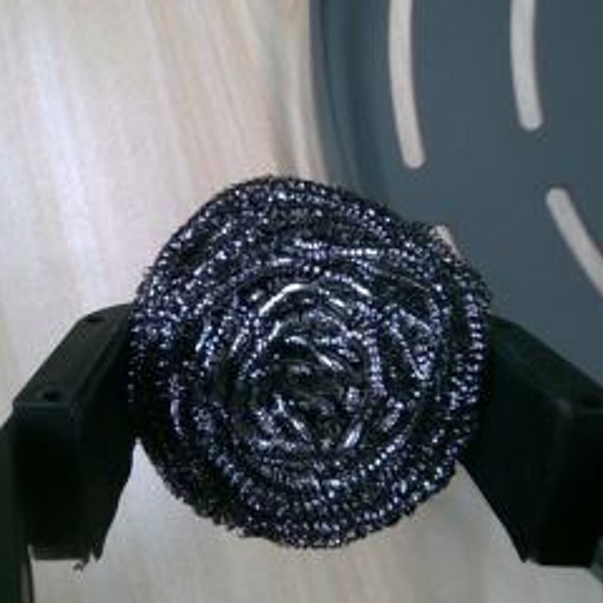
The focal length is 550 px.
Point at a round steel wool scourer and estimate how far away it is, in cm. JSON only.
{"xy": [310, 307], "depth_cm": 6.6}
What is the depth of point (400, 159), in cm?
18.7
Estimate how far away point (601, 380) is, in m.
0.18
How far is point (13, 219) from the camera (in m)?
0.20
